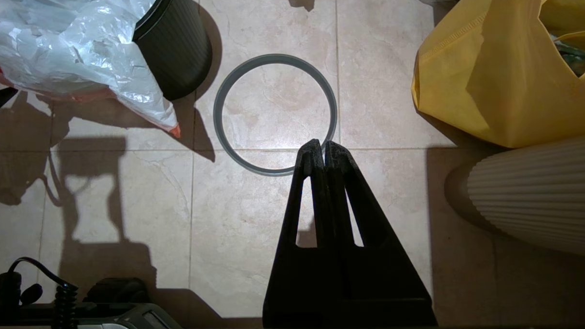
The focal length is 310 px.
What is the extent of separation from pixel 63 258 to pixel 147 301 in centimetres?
20.1

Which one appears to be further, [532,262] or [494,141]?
[532,262]

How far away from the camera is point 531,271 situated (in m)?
0.61

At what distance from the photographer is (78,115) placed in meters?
0.67

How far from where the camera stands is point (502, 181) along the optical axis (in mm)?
454

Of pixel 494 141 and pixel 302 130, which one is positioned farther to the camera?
pixel 302 130

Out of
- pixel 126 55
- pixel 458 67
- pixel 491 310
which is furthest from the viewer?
pixel 491 310

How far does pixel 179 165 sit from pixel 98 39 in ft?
0.98

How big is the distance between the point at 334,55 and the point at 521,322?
2.146ft

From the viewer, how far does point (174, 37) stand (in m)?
0.49

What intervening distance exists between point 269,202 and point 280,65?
0.952 ft

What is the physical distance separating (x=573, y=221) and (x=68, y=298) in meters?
0.60

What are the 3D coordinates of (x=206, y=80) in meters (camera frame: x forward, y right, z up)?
(0.669, -0.184, 0.181)

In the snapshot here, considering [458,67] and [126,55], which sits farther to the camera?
[458,67]

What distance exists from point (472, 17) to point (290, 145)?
384mm

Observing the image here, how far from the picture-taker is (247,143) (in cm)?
65.1

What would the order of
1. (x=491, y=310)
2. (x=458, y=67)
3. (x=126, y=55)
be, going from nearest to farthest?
(x=126, y=55)
(x=458, y=67)
(x=491, y=310)

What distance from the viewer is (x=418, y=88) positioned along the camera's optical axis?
631 millimetres

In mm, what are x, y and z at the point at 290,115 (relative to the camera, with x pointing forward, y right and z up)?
(654, -5, 105)

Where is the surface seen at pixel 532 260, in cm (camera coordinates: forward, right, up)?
(61.2, 48.3, -19.4)

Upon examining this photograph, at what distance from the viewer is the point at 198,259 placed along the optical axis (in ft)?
2.06

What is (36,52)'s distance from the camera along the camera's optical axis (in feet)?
1.27

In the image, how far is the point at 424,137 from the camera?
641mm
